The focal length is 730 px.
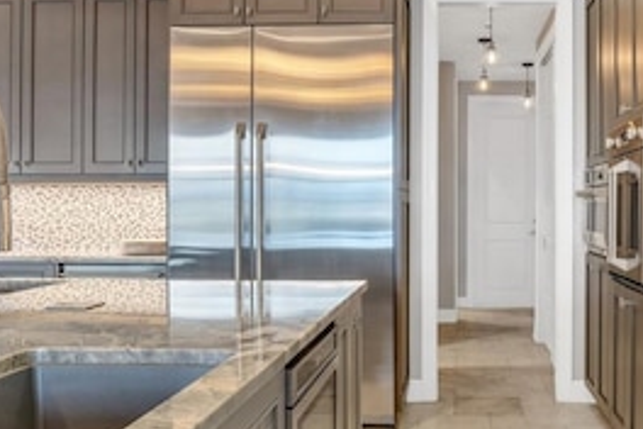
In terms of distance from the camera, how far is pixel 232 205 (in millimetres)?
4042

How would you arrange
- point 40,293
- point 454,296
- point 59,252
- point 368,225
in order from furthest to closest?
1. point 454,296
2. point 59,252
3. point 368,225
4. point 40,293

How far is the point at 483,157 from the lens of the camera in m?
8.30

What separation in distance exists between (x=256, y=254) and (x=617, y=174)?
1.87m

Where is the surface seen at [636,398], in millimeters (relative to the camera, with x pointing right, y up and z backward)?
(1339, -782, -2916)

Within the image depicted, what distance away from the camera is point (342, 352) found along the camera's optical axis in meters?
2.31

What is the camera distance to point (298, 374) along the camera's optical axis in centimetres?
171

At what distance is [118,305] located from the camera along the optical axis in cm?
217

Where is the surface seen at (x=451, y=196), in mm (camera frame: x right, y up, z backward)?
(1418, 194, -7670)

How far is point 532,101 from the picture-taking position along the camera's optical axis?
26.2ft

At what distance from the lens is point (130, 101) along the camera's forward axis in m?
4.55

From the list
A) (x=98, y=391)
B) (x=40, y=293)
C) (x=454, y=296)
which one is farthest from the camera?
(x=454, y=296)

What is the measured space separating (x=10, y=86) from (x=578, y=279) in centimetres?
358

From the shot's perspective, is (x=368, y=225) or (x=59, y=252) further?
(x=59, y=252)

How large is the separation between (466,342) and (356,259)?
2.75 metres

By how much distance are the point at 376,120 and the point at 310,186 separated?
494mm

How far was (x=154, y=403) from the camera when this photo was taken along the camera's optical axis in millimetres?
1521

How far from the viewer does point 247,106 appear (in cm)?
402

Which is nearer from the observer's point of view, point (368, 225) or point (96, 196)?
point (368, 225)

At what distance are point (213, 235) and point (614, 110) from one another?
7.17ft

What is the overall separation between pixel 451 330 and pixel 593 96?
3.45 metres

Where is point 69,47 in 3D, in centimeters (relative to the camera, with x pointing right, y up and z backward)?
(-143, 98, -463)

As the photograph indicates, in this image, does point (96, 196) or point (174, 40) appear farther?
point (96, 196)
